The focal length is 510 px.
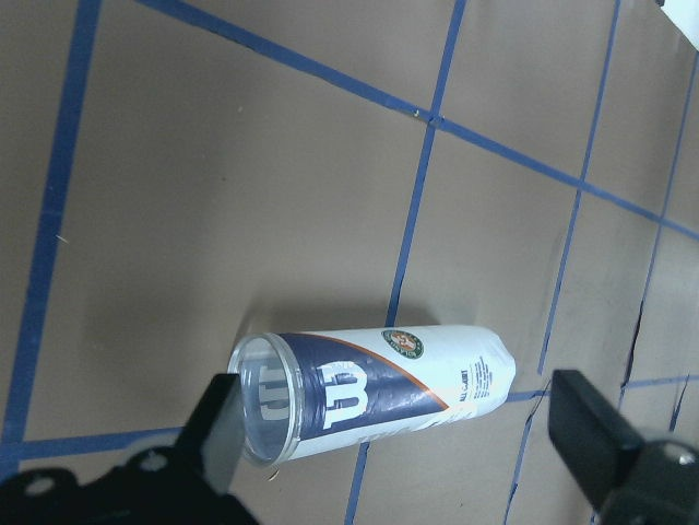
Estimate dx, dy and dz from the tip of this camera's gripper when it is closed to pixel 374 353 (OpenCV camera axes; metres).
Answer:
(-0.002, 0.019, 0.156)

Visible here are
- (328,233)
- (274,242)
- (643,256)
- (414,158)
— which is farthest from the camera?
(643,256)

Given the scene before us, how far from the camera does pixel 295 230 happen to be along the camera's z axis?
0.336 m

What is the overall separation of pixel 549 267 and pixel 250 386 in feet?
1.197

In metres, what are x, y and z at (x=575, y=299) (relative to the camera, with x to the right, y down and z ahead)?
(0.249, 0.044, 0.587)

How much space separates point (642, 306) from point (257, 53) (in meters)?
0.641

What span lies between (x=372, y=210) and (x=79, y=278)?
19.7 centimetres

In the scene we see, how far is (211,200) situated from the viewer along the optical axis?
0.975 ft

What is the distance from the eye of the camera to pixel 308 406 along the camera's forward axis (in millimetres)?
272

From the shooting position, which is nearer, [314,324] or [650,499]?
[650,499]

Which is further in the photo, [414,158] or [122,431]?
[414,158]

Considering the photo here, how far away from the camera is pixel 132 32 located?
0.845ft

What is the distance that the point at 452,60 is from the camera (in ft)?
1.318

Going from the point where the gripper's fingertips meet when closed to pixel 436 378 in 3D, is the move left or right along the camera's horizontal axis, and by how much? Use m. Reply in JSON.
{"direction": "right", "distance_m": 0.040}

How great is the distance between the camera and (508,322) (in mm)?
510

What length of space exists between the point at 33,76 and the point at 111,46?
39 millimetres

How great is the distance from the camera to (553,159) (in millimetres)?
511

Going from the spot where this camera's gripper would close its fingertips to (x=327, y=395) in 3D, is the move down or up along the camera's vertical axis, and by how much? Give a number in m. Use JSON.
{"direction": "down", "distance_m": 0.035}

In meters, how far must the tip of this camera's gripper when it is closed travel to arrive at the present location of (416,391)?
0.175

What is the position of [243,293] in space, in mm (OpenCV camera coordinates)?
(-72, 21, 320)

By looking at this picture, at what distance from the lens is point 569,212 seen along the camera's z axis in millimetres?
548

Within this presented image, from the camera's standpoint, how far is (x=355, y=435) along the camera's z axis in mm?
301

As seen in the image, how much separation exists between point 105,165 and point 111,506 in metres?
0.207

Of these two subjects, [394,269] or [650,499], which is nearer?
[650,499]

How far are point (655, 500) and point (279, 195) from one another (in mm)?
273

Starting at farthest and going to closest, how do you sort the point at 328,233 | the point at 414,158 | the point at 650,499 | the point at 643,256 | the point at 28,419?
the point at 643,256 → the point at 414,158 → the point at 328,233 → the point at 28,419 → the point at 650,499

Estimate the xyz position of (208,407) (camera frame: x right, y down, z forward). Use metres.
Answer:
(-0.036, 0.035, 0.124)
